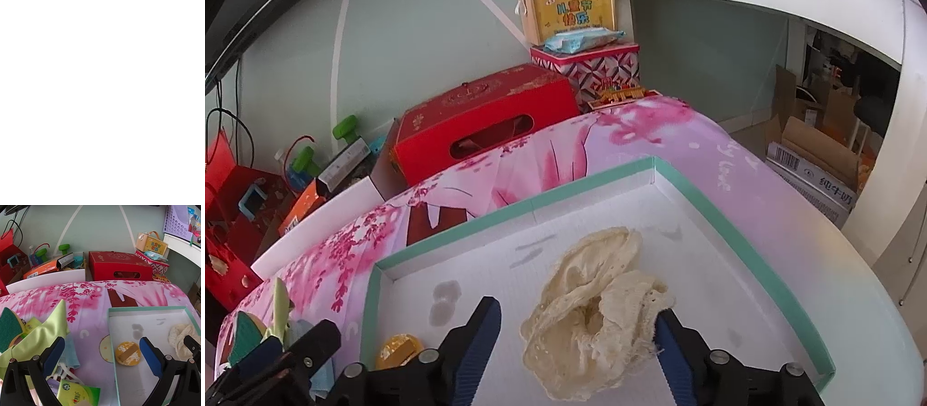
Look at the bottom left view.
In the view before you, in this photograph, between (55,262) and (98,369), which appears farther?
(55,262)

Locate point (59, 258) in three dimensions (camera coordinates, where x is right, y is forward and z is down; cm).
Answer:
(-17.1, 33.6, -19.9)

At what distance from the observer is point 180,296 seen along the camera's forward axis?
1.076 ft

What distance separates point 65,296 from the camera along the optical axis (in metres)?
0.285

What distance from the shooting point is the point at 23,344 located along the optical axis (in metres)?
0.098

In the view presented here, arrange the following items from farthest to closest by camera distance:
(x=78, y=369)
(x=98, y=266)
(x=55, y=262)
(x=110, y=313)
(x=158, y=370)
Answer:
(x=98, y=266), (x=55, y=262), (x=110, y=313), (x=78, y=369), (x=158, y=370)

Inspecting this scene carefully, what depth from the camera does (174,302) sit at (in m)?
0.295

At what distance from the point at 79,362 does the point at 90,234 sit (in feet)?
2.173

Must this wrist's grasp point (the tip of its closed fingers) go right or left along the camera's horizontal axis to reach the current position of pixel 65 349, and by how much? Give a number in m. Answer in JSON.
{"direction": "left", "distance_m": 0.057}

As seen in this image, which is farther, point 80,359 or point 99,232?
point 99,232

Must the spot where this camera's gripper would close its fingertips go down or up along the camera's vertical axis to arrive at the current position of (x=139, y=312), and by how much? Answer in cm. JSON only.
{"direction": "up", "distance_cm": 2.5}

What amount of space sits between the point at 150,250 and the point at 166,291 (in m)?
0.368

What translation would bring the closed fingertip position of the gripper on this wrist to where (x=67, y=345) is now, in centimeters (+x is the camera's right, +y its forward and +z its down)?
(-5.5, 1.1, 2.1)

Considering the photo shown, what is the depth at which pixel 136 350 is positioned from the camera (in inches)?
6.26

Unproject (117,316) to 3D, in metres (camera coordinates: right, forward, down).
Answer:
(0.042, 0.237, 0.026)

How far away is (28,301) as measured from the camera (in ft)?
0.853

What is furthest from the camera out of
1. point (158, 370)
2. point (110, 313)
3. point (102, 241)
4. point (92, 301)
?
point (102, 241)

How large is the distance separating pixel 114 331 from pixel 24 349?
18.3 centimetres

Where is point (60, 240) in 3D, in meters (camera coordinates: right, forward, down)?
(-0.261, 0.474, -0.426)

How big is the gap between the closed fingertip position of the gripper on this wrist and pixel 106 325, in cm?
9.5

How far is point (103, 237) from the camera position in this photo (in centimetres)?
51.5

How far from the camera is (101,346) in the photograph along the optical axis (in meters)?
0.183

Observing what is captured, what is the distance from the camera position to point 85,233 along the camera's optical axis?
47.8cm

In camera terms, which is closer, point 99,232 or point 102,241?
point 99,232

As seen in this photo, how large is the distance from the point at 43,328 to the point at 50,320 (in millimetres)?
18

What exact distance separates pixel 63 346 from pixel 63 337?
0.068ft

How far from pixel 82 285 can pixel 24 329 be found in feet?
0.787
